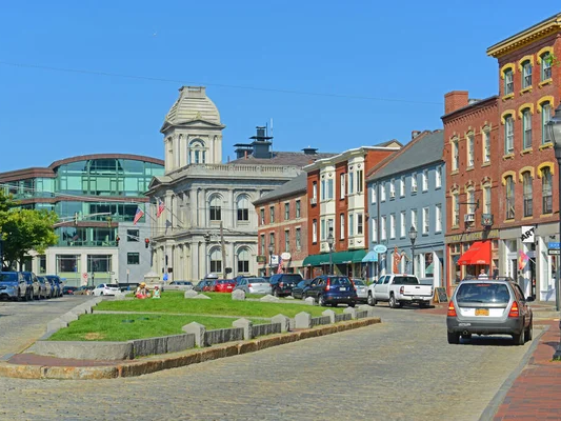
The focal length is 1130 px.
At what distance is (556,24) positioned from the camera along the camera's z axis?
180 feet

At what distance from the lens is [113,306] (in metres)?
38.5

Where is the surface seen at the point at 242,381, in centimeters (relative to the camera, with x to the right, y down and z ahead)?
(-61, 274, 1820)

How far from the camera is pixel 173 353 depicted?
21.3m

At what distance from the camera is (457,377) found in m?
19.6

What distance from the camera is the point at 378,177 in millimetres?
79655

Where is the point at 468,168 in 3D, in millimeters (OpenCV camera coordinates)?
(10925, -2411, 65954)

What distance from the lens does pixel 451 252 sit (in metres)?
68.5

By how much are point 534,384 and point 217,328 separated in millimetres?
10108

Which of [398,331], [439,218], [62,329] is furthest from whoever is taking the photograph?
[439,218]

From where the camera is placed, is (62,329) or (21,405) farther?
(62,329)

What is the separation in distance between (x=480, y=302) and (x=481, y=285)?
1.76ft

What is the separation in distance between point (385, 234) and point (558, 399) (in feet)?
212

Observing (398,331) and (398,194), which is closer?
(398,331)

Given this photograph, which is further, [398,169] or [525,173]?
[398,169]

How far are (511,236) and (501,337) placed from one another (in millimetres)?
29675

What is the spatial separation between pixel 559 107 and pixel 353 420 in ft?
36.5

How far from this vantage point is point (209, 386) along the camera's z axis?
56.3 feet

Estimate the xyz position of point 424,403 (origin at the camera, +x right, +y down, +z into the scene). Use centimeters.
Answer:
(198, 265, 1557)

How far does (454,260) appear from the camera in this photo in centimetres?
6845

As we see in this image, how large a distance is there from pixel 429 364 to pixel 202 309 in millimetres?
15539

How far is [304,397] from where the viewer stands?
15951 mm

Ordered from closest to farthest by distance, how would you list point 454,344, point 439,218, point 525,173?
point 454,344, point 525,173, point 439,218
